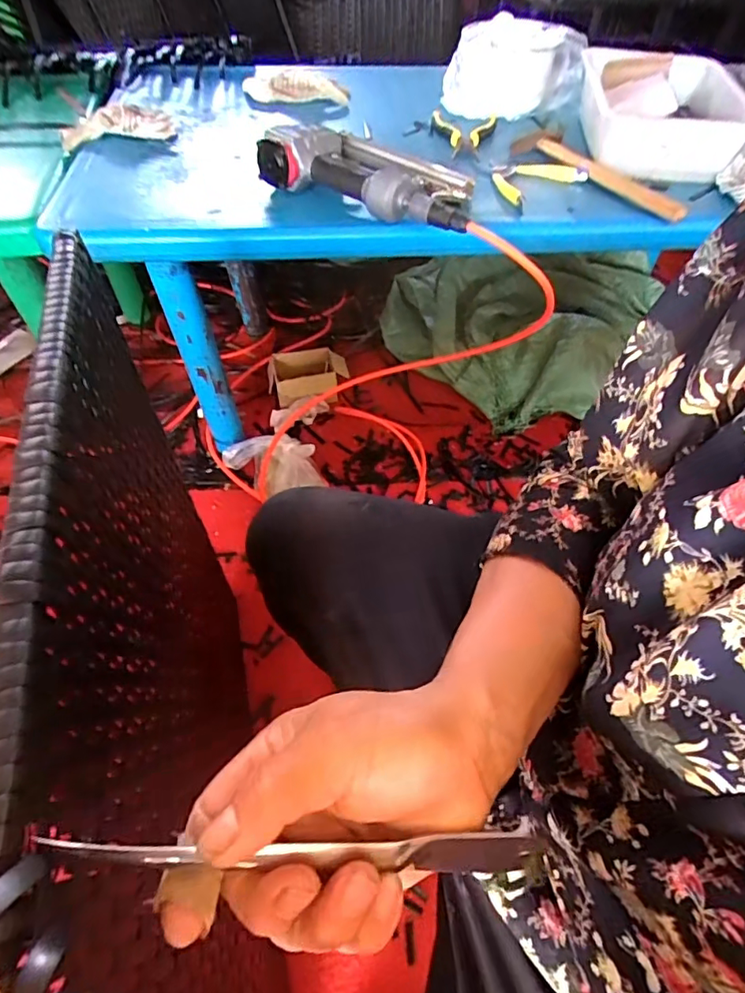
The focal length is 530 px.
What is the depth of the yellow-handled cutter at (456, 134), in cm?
77.9
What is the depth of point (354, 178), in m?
0.643
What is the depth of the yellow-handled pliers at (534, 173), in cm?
71.5
